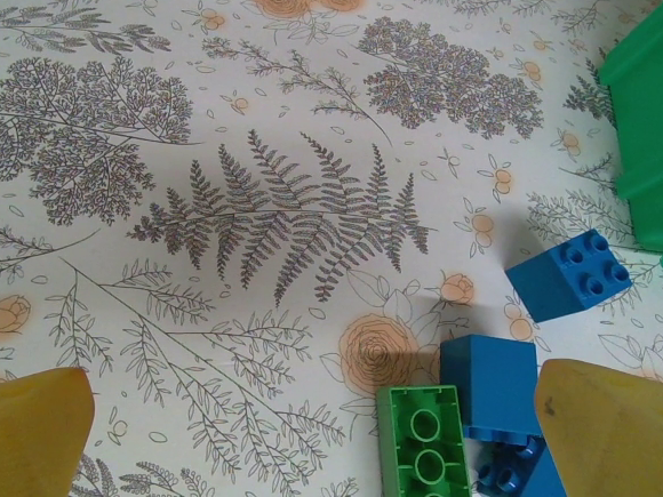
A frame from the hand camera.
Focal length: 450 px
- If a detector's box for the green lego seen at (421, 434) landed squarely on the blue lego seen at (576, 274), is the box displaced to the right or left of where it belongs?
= right
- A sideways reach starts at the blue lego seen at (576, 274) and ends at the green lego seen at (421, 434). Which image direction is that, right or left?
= left
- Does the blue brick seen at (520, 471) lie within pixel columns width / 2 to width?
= yes
